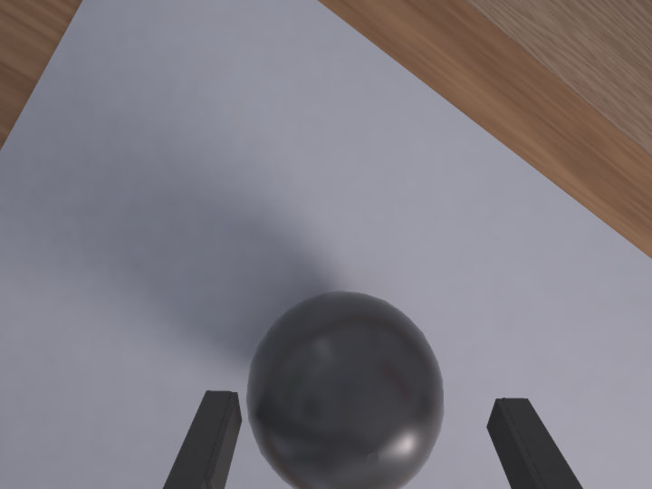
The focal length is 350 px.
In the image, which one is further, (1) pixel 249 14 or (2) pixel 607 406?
(2) pixel 607 406

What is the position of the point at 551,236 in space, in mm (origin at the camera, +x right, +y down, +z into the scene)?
(107, -4, 167)

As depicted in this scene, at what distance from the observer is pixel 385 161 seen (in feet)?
0.485

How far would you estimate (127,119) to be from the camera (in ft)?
0.423

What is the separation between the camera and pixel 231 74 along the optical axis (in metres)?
0.133

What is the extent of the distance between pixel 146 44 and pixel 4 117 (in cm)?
5.5

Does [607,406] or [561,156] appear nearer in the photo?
[561,156]

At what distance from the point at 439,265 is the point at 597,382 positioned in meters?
0.114

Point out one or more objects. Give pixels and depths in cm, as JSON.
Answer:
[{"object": "ball", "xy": [345, 394], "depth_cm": 9.2}]

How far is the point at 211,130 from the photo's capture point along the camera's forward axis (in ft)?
0.441

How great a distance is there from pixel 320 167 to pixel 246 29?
0.057 m

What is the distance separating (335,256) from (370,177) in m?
0.037

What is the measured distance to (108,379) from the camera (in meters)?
0.143

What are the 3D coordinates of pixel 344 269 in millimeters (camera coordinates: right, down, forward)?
(8, 11, 152)

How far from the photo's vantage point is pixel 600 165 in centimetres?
16.6

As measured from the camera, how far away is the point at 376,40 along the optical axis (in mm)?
140

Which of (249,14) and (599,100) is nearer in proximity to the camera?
(249,14)

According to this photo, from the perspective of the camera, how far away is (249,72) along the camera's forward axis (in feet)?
0.438
